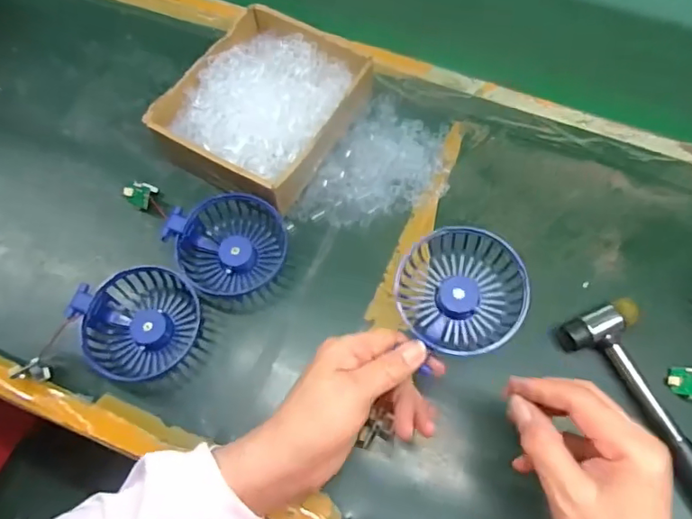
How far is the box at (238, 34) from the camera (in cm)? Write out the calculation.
Edge pixels: (313, 28), (204, 179)
True span ≈ 17.5 cm
Span in pixels = √((313 − 204)² + (179 − 28)²) = 186 px
Focal length ≈ 530 px
Distance from the camera = focal length × true span / span in pixels = 530 × 17.5 / 186 = 49.9 cm
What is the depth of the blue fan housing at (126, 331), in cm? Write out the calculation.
Edge pixels: (67, 315), (202, 315)
True span ≈ 10.8 cm
Span in pixels = 202 − 67 = 135 px
Distance from the camera = focal length × true span / span in pixels = 530 × 10.8 / 135 = 42.4 cm
